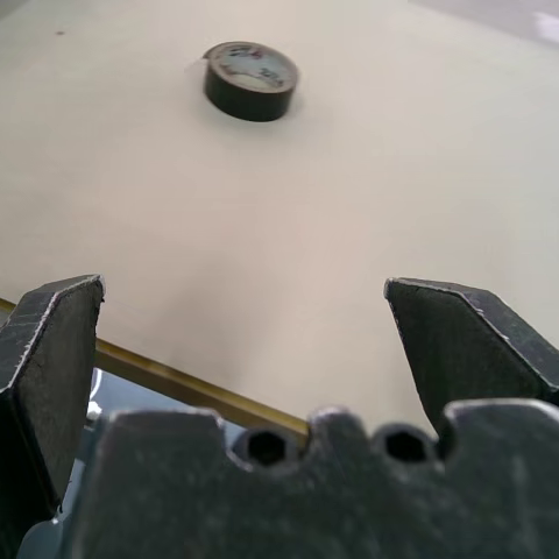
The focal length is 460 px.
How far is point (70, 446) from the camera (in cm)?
7.3
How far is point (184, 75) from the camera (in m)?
0.26
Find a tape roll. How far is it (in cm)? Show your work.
Location: (250, 78)
Edge pixels: (205, 80), (296, 83)
Apparent size = √((296 − 205)² + (83 − 80)²) = 91 px
Physical size ≈ 4.9 cm
Depth = focal length × physical size ÷ apparent size = 460 × 4.9 ÷ 91 = 24.8 cm
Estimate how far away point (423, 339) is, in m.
0.09
